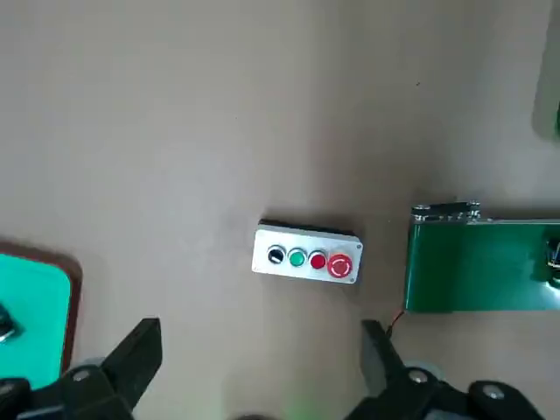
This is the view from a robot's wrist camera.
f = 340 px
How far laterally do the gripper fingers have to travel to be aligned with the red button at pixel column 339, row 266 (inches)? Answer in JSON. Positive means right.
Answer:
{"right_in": 3.6}
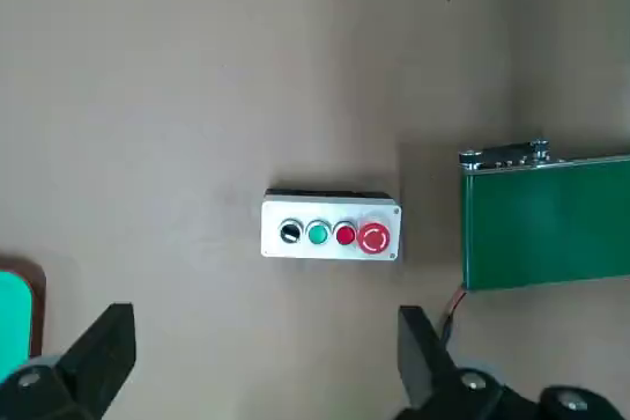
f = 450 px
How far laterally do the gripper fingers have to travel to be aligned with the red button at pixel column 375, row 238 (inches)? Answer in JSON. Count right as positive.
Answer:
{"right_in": 3.9}
